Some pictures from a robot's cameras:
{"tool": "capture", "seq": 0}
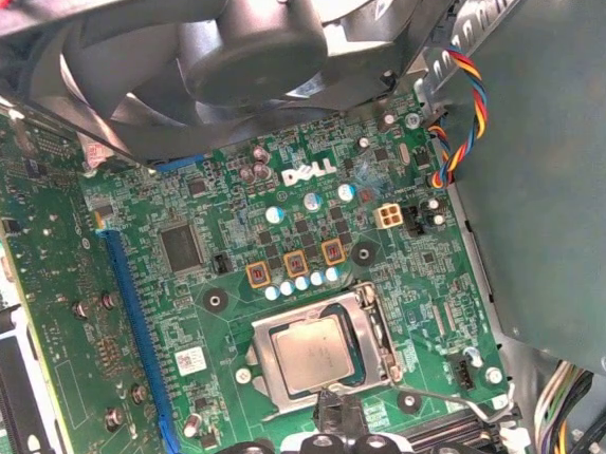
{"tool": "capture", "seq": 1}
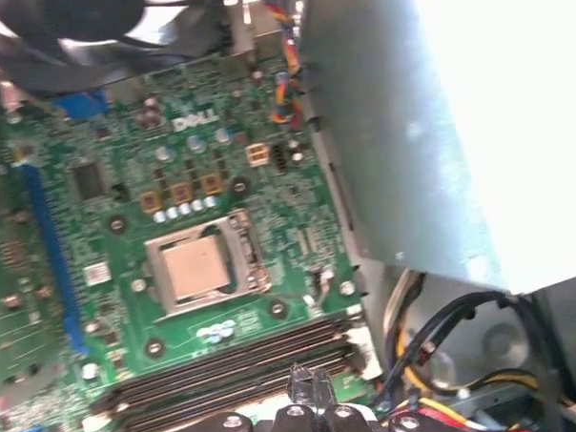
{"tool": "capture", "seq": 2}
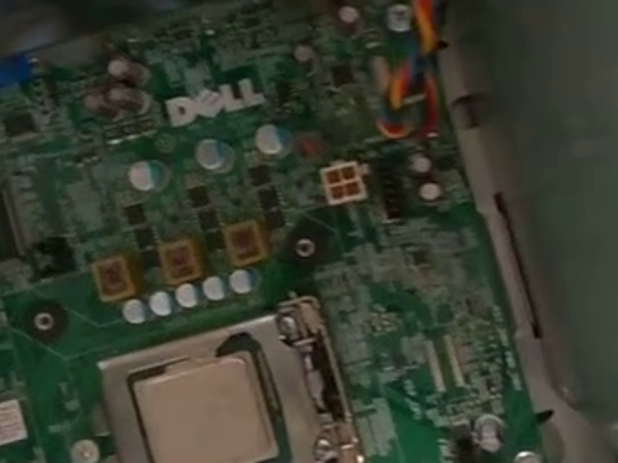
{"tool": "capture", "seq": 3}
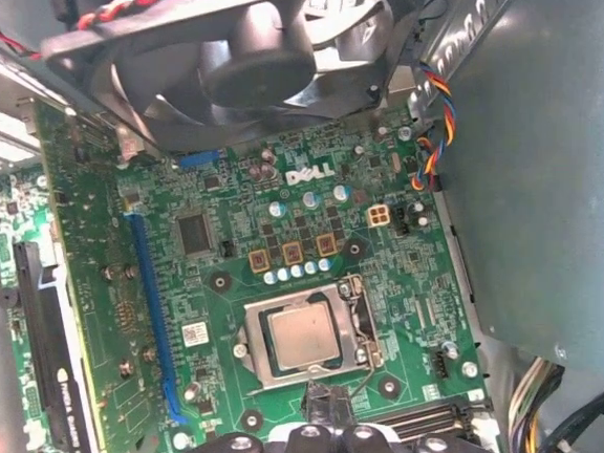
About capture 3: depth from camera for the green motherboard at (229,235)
Looking through the camera, the green motherboard at (229,235) is about 23.0 centimeters away.
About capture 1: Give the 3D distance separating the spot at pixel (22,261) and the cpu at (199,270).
The estimated distance from the cpu at (199,270) to the spot at pixel (22,261) is 8.8 centimeters.
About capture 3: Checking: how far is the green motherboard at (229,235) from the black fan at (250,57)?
The distance of the green motherboard at (229,235) from the black fan at (250,57) is about 12.6 centimeters.
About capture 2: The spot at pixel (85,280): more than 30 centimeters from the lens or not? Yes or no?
no
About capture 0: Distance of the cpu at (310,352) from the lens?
The range from the camera to the cpu at (310,352) is 19.5 centimeters.
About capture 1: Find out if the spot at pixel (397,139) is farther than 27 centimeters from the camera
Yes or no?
no
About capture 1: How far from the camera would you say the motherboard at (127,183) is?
The picture puts the motherboard at (127,183) at a depth of 22.3 centimeters.
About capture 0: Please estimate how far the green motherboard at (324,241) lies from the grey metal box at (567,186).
As the crow flies, the green motherboard at (324,241) to the grey metal box at (567,186) is 10.5 centimeters.
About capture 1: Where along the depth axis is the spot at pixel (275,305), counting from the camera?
Along the camera's viewing axis, the spot at pixel (275,305) is 22.3 centimeters out.
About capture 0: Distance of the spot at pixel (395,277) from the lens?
Judging by eye, the spot at pixel (395,277) is 20.5 centimeters from the camera.
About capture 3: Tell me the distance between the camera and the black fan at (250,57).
The camera is separated from the black fan at (250,57) by 11.9 centimeters.
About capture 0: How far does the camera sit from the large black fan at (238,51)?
Seen from the camera, the large black fan at (238,51) lies at a depth of 9.3 centimeters.
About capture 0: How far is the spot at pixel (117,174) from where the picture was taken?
In camera coordinates, the spot at pixel (117,174) has a depth of 20.4 centimeters.
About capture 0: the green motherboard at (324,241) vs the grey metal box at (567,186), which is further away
Checking the green motherboard at (324,241) against the grey metal box at (567,186), the farther from the camera turns out to be the green motherboard.
